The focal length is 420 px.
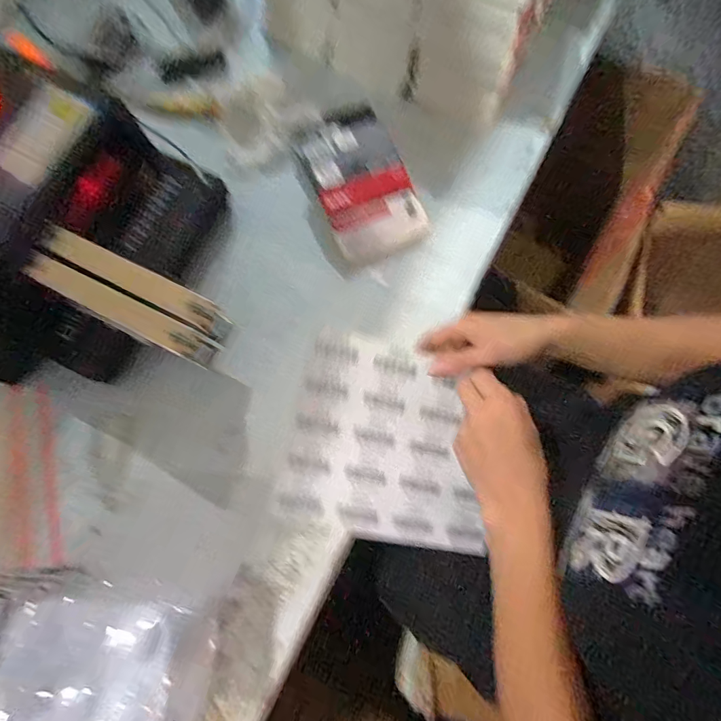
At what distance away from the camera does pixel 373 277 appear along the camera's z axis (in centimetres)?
49.3

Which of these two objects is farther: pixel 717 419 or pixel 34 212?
pixel 34 212

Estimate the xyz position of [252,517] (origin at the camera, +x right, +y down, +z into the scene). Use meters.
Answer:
(-0.108, 0.157, 0.420)

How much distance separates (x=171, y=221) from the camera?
48.0cm

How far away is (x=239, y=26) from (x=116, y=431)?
54.1 centimetres

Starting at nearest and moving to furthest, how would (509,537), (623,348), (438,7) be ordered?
1. (509,537)
2. (623,348)
3. (438,7)

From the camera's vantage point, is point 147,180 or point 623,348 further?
point 147,180

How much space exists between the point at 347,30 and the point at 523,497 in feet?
1.814

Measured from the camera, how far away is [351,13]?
1.604ft

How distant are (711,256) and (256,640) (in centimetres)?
90.1

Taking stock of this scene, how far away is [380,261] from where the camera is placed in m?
0.492

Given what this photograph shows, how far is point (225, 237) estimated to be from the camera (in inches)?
19.75

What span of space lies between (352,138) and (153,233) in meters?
0.248

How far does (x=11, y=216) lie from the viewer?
1.290 feet

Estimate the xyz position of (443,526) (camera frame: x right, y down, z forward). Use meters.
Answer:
(0.088, 0.176, 0.446)

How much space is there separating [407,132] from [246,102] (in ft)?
0.700

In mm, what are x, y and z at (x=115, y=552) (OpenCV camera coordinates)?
(-243, 191, 418)

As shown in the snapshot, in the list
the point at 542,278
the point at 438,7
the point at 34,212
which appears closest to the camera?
the point at 34,212

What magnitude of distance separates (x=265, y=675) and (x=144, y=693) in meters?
0.125

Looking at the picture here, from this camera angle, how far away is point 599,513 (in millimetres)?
273

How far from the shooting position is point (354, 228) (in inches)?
18.71

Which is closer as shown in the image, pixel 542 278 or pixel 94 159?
pixel 94 159

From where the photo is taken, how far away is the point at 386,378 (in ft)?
1.380
